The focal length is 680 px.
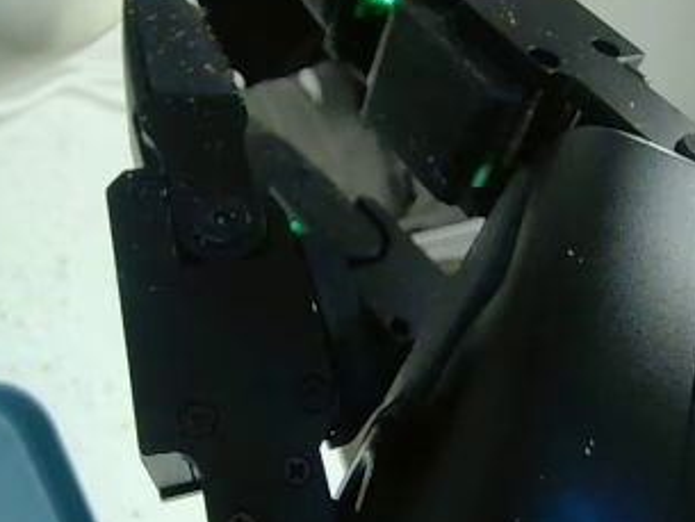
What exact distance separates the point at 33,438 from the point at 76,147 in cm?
14.7

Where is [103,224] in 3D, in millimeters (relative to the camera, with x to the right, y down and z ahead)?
(-127, -19, 358)

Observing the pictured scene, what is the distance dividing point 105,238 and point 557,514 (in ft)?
1.11

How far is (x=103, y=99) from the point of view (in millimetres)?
381

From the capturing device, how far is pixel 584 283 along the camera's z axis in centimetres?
6.3

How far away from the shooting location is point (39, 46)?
108 mm

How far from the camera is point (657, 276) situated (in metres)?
0.07

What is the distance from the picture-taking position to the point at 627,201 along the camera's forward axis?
69 millimetres

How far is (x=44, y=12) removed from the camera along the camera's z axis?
106mm

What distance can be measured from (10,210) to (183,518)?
0.19 meters

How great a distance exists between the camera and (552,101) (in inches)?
3.56

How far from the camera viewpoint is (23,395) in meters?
0.27

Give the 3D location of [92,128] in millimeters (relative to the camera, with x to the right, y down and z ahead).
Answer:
(-135, -70, 365)

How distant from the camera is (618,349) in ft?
0.20

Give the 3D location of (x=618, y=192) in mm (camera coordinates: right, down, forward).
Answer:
(27, -7, 69)

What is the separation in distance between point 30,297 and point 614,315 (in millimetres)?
287
